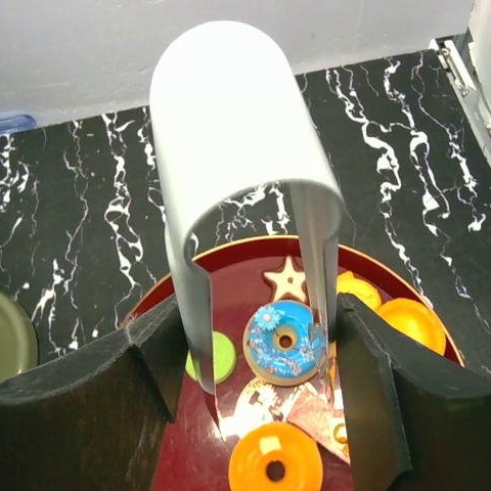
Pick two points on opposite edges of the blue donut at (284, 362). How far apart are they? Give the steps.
Real size ≈ 6.6 cm
Edge pixels: (284, 301), (284, 384)
Apparent size = 384 − 301 = 83 px
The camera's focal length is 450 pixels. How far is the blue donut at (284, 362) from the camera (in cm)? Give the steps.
Depth = focal length × real size / apparent size = 450 × 6.6 / 83 = 35.8 cm
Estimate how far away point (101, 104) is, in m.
0.505
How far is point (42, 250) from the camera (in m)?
0.441
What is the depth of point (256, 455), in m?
0.318
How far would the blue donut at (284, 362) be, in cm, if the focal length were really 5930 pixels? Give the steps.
Depth = focal length × real size / apparent size = 5930 × 6.6 / 83 = 471.5 cm
